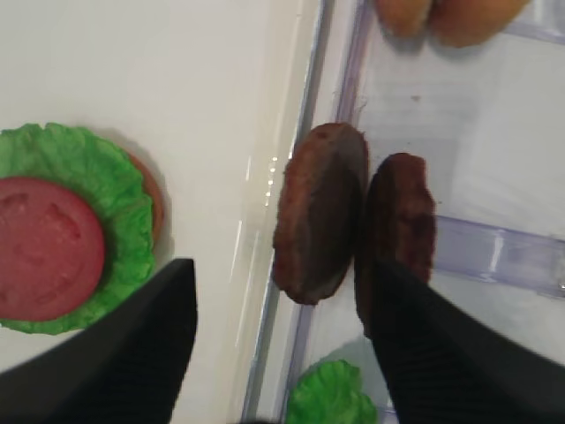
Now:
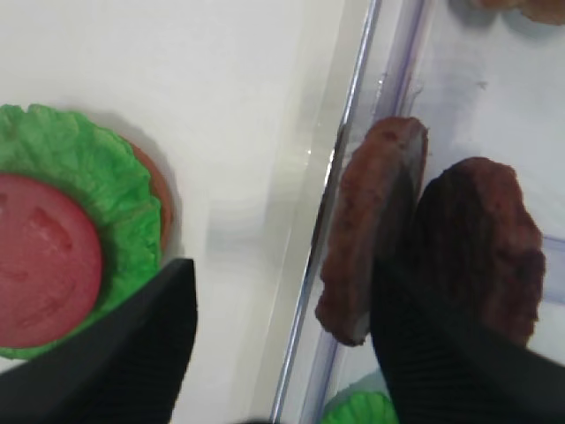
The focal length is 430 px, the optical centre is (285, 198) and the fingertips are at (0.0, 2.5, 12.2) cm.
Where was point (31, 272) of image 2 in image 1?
[47, 257]
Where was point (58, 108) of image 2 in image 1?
[68, 124]
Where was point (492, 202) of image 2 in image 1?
[399, 182]
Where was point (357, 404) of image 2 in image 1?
[326, 372]
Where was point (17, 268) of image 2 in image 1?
[35, 254]
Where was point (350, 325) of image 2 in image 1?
[296, 282]
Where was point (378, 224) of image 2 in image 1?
[313, 201]
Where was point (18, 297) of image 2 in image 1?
[36, 278]
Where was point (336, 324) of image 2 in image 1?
[286, 283]
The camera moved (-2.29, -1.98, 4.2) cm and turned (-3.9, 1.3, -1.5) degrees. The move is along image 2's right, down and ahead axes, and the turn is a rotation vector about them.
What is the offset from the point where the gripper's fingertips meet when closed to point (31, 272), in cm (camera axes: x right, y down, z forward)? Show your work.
In image 1: (47, 257)
Lens distortion: small
With the camera's turn undone = (47, 257) rotated by (3.9, -1.3, 1.5) degrees = (35, 222)
Disparity in y = 222 - 272 = -50 px
Pixels from centre = 222 - 198 = 24 px
Depth = (focal length * move down - pixels from centre * move ahead) / disparity = (430 * (-1.98) - 24 * 4.2) / (-50) = (-851.4 - 100.8) / (-50) = -952.2 / (-50) = 19.0 cm
Right of the camera = (x - centre x) * depth / focal length = (31 - 285) * 19.0 / 430 = -11.2 cm
Down from the camera = (y - centre y) * depth / focal length = (272 - 198) * 19.0 / 430 = 3.3 cm
Offset = (right, down, depth) - fingertips = (-11.2, 3.3, 19.0) - (0.0, 2.5, 12.2) = (-11.2, 0.8, 6.8) cm
Would closing now pinch that exact spot? no
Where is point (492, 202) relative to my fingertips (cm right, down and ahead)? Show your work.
In image 1: (399, 182)
Lens distortion: small
With the camera's turn undone = (399, 182) rotated by (3.9, -1.3, 1.5) degrees = (390, 156)
Disparity in x = 390 - 492 = -102 px
Pixels from centre = 390 - 285 = 105 px
Depth = (focal length * move right - pixels from centre * move ahead) / disparity = (430 * (-2.29) - 105 * 4.2) / (-102) = (-984.7 - 441) / (-102) = -1425.7 / (-102) = 14.0 cm
Right of the camera = (x - centre x) * depth / focal length = (492 - 285) * 14.0 / 430 = 6.7 cm
Down from the camera = (y - centre y) * depth / focal length = (202 - 198) * 14.0 / 430 = 0.1 cm
Offset = (right, down, depth) - fingertips = (6.7, 0.1, 14.0) - (0.0, 2.5, 12.2) = (6.7, -2.4, 1.8) cm
Would closing now pinch that exact spot? no
